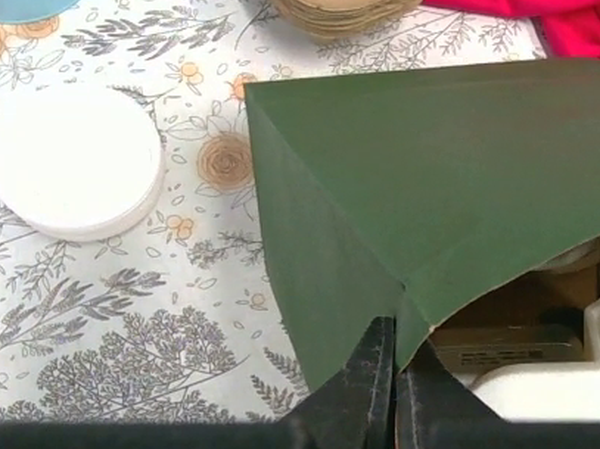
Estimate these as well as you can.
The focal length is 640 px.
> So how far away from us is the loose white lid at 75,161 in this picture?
39.7 cm
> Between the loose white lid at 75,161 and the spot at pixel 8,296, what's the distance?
8.9 cm
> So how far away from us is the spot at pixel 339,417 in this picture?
8.5 cm
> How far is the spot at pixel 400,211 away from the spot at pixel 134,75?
33.3 cm
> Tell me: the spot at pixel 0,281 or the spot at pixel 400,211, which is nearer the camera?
the spot at pixel 400,211
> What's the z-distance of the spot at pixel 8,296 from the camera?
40.1 cm
